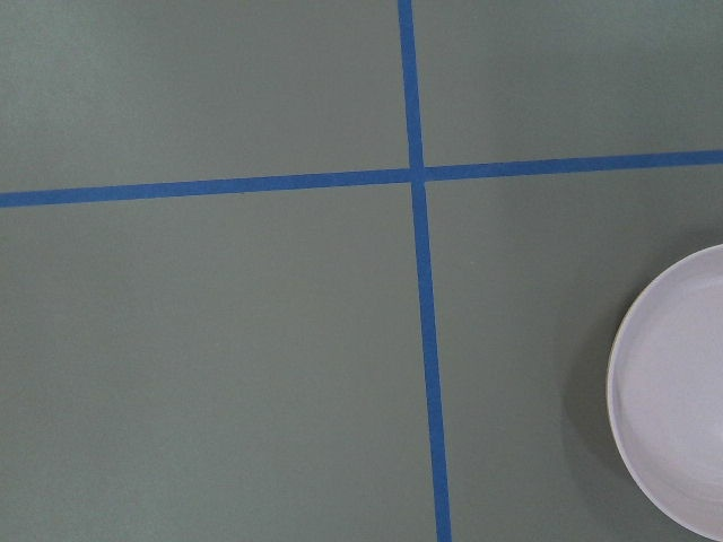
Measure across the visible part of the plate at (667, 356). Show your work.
True size ≈ 15.8 cm
Edge pixels: (664, 271), (664, 513)
Size in the image = 513 − 271 = 242 px
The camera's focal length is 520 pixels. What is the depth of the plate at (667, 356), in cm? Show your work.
Distance from the camera = focal length × true size ÷ size in the image = 520 × 15.8 ÷ 242 = 34.0 cm
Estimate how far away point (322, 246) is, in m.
0.370
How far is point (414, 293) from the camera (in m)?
0.370
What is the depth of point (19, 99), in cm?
37.2
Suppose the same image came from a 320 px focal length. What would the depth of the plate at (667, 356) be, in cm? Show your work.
Distance from the camera = focal length × true size ÷ size in the image = 320 × 15.8 ÷ 242 = 20.9 cm
